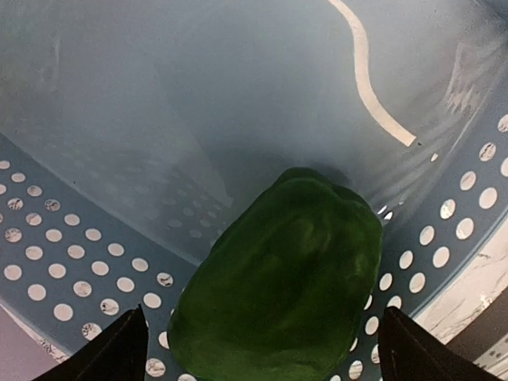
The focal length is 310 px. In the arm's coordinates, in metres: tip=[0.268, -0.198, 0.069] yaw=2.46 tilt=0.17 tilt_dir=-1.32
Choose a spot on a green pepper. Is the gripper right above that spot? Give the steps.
Green pepper: pixel (280, 282)
Going straight down, the gripper lands at: (261, 328)
Offset right in the image ~ 0.006 m
Offset up in the image ~ 0.014 m
Image right, in the arm's axes = (cos(yaw), sin(yaw)) = (cos(2.46), sin(2.46)) = (-0.777, 0.630)
Image up, in the arm's axes = (-sin(yaw), cos(yaw)) = (-0.630, -0.777)
Move = offset right * image right + offset up * image up = 0.006 * (-0.777, 0.630) + 0.014 * (-0.630, -0.777) = (-0.013, -0.007) m
New position = tip + move = (0.268, -0.198) + (-0.013, -0.007) = (0.255, -0.205) m
Distance to move = sqrt((-0.013)**2 + (-0.007)**2) = 0.015 m
Lined up (within 0.02 m)? 0.015 < 0.02, so yes
